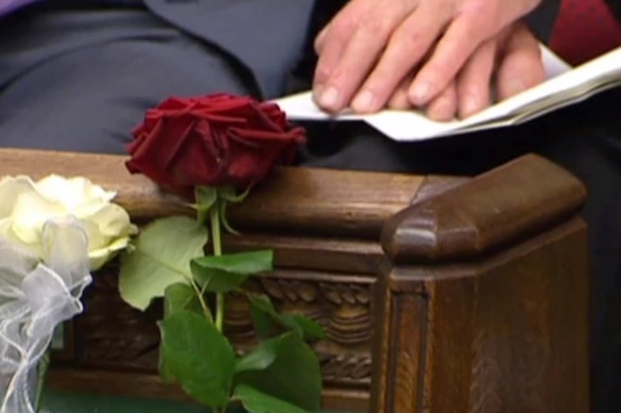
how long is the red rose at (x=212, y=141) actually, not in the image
About 0.09 meters.
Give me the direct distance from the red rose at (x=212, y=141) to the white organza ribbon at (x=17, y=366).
About 0.17 meters.
